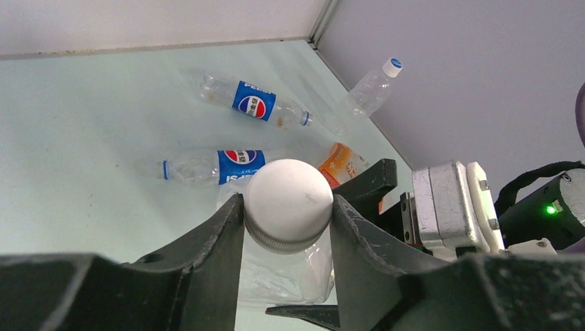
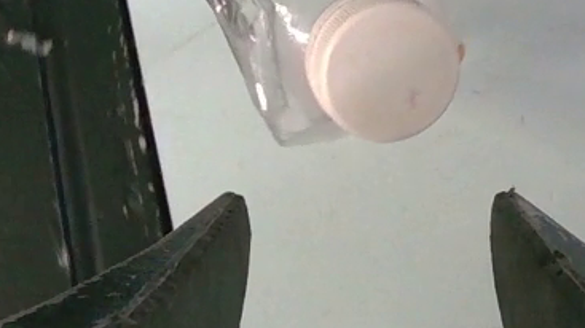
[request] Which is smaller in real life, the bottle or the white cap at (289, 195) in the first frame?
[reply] the white cap
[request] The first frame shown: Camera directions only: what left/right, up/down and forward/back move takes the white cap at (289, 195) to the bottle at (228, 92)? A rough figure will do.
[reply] 126 millimeters to the left, 155 millimeters up, 448 millimeters forward
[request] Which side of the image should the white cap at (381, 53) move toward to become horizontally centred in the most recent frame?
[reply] left
